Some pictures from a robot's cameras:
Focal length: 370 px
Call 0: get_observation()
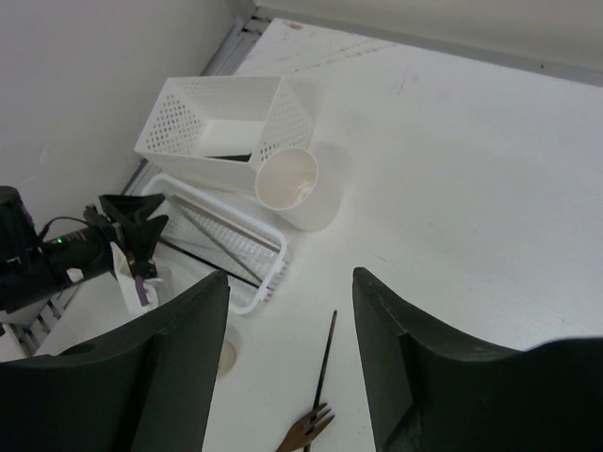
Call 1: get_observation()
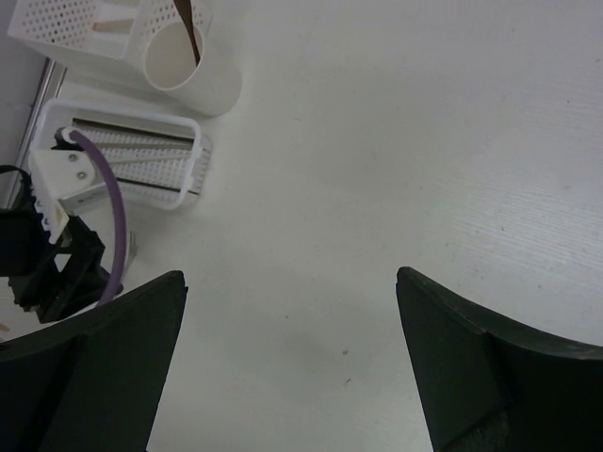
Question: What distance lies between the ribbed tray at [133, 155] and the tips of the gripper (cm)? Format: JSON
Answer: {"estimate_cm": 41.7}

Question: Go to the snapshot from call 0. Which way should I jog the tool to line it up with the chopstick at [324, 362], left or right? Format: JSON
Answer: {"estimate": "right"}

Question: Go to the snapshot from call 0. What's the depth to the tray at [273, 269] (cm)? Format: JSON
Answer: {"estimate_cm": 41.8}

